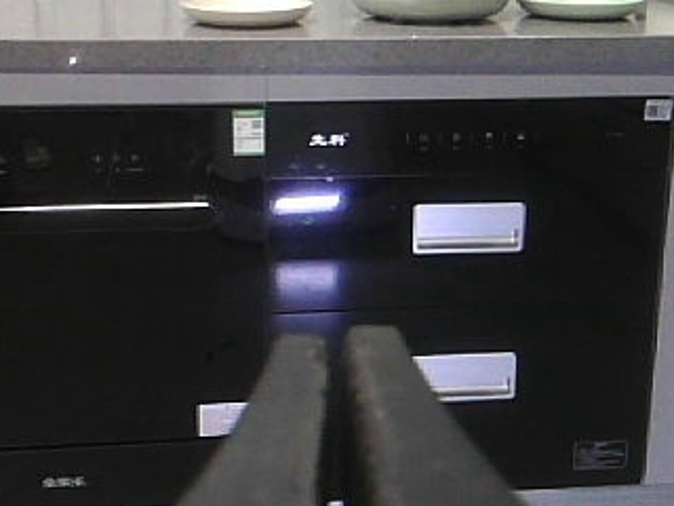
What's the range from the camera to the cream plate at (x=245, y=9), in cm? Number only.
154.2

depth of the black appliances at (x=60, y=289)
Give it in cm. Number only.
145.3

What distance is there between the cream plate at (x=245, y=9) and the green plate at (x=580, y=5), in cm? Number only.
50.2

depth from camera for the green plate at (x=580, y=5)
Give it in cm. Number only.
153.0

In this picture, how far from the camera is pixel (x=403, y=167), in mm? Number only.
1461

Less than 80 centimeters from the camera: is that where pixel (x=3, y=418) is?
No

